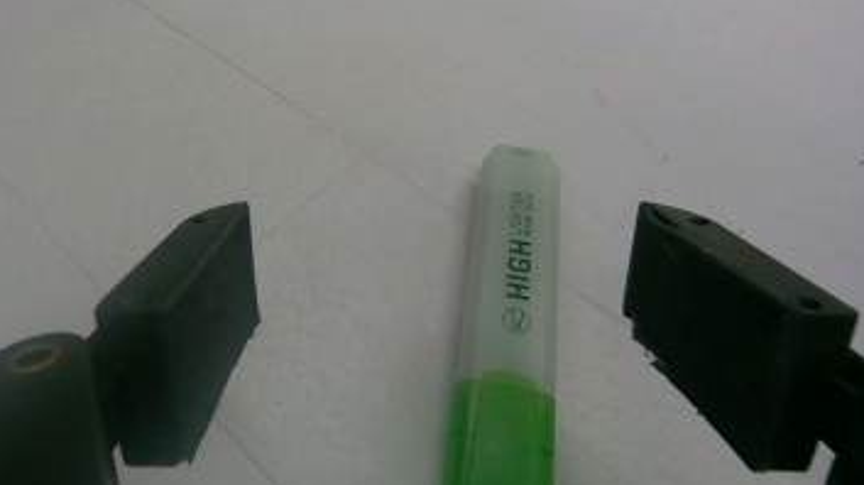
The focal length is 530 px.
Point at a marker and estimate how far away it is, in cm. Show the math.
Position in the image: (505, 341)
Opposite edges: (459, 321), (554, 323)
Size in pixels = √((554 − 459)² + (323 − 321)²) = 95 px
Actual size ≈ 2.5 cm
Distance = focal length × actual size ÷ size in pixels = 530 × 2.5 ÷ 95 = 13.9 cm
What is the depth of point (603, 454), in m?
0.13
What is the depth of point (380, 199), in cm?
18.0
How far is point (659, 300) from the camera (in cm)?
8.8
